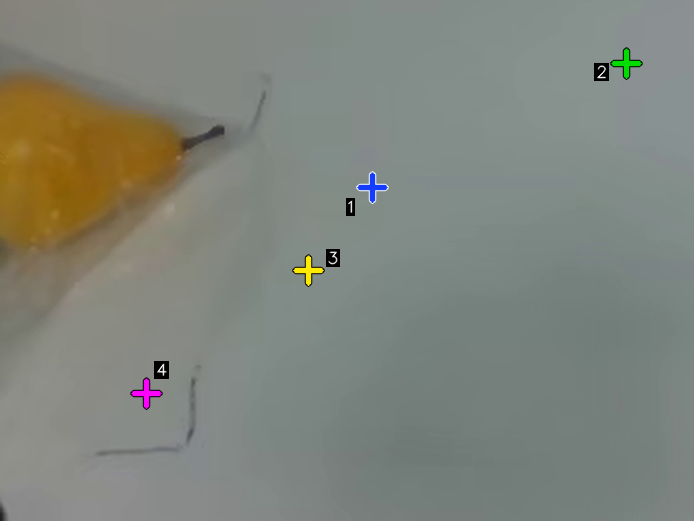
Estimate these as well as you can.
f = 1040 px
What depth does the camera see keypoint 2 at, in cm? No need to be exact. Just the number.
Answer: 53
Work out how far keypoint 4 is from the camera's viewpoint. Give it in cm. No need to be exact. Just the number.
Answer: 44
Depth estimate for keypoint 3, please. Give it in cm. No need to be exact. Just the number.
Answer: 47
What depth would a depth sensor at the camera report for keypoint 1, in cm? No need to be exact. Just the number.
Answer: 49
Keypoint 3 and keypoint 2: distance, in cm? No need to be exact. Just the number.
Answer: 21
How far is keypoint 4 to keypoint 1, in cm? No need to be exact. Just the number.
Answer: 14
